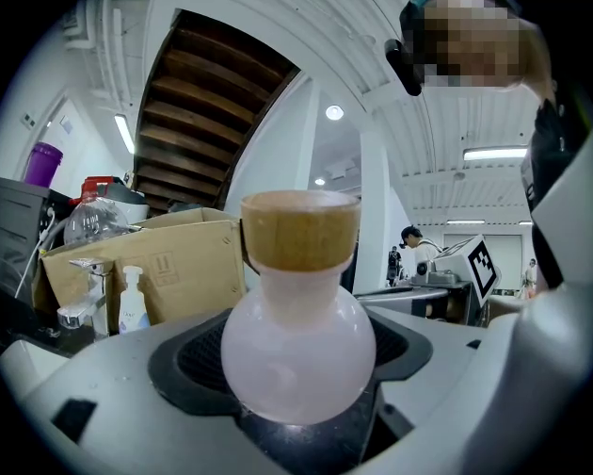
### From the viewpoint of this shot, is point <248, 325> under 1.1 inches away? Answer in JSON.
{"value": false}

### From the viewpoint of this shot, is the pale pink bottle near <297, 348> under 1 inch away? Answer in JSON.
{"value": false}

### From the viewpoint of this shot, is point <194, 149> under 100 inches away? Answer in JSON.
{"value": true}

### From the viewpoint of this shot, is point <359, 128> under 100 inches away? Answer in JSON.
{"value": true}

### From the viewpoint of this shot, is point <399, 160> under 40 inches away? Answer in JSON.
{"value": false}

